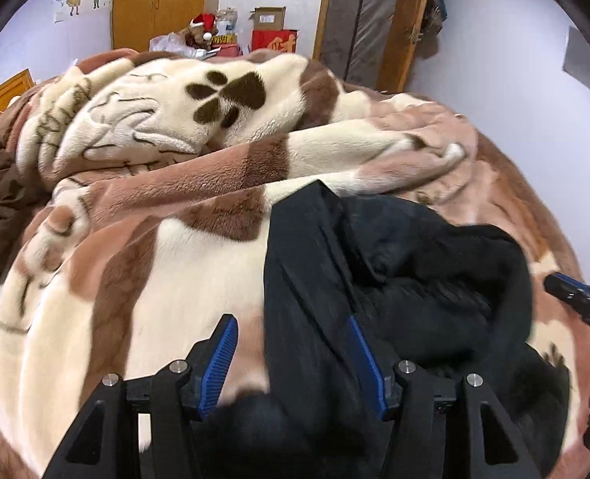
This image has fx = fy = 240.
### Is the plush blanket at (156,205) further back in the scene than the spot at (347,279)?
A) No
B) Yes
B

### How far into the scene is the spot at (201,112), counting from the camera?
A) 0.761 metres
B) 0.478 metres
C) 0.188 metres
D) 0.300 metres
D

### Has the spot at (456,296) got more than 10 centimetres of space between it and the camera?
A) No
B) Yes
B

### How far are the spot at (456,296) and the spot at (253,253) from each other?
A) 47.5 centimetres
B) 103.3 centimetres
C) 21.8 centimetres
C

